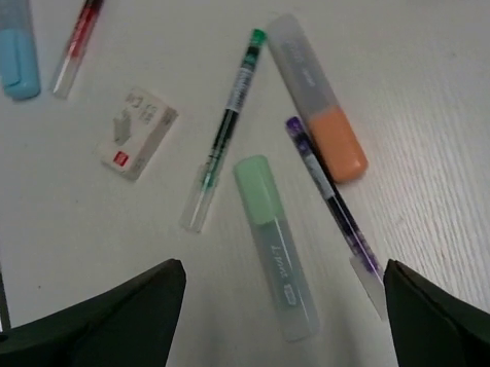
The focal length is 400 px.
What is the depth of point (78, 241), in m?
0.28
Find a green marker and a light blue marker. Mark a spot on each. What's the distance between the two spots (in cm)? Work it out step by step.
Green marker: at (194, 215), depth ≈ 26.8 cm
Light blue marker: at (15, 40), depth ≈ 28.6 cm
Difference in the image plane ≈ 18.4 cm
Depth difference = 28.6 - 26.8 = 1.8 cm
Straight-line distance = √(difference in the image plane² + depth difference²) = √(18.4² + 1.8²) = 18.5 cm
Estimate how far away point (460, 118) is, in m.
0.26
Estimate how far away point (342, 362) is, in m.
0.25
